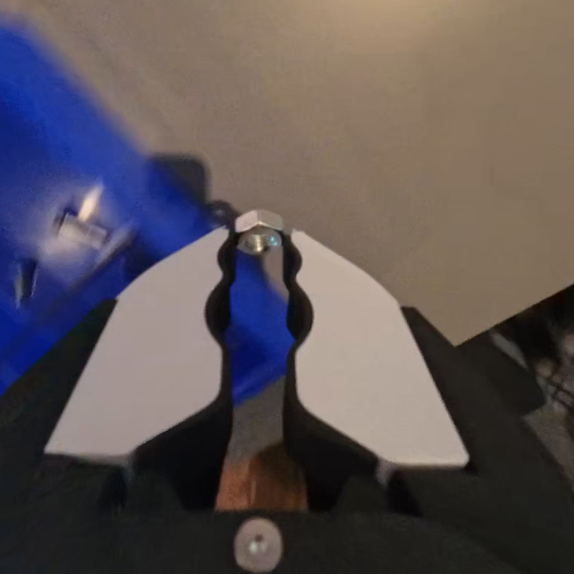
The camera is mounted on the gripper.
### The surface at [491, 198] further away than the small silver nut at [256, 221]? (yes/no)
Yes.

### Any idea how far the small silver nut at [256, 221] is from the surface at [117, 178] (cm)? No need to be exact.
10 centimeters.

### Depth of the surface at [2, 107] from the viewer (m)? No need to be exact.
0.25 meters.

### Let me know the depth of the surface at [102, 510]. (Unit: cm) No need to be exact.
6 centimeters.

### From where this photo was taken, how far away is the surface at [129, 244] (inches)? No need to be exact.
12 inches.

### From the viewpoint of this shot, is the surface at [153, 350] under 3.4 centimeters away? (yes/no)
No.

